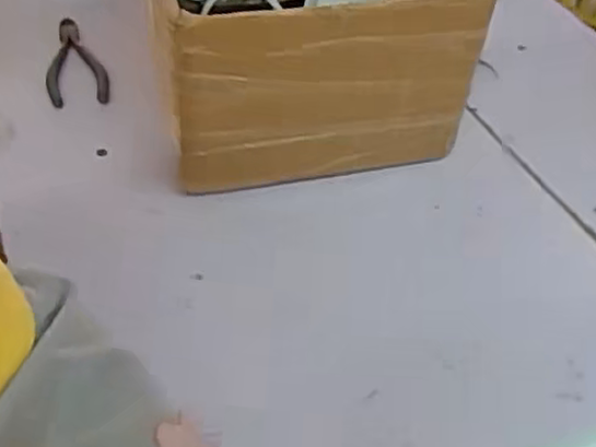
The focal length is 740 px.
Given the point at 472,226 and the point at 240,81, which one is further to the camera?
the point at 472,226

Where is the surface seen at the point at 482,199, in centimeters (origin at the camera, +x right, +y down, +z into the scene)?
(14.8, -1.9, 59.5)

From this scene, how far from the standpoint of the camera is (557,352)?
19.40 inches

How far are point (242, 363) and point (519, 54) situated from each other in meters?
0.454

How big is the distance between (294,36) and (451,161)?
211mm

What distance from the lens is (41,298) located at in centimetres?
38.0

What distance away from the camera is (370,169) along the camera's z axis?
0.599 metres

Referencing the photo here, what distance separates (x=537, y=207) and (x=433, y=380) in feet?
0.618

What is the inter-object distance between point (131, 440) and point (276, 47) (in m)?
0.257

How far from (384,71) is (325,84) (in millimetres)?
46

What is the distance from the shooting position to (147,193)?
1.905 feet

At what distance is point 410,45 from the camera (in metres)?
0.524

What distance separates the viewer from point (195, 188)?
1.845 ft

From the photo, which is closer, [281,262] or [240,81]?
[240,81]

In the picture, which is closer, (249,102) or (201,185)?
(249,102)

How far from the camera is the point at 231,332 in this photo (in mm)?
514

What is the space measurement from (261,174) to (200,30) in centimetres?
14.0

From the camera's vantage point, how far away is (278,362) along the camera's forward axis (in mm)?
504

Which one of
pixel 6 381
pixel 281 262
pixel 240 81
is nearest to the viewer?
pixel 6 381

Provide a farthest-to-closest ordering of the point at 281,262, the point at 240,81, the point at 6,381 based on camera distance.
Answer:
1. the point at 281,262
2. the point at 240,81
3. the point at 6,381

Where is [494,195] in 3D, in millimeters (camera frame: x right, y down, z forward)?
(159, -23, 601)

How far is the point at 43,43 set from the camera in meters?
0.744

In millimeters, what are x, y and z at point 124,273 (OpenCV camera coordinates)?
(-123, 36, 531)
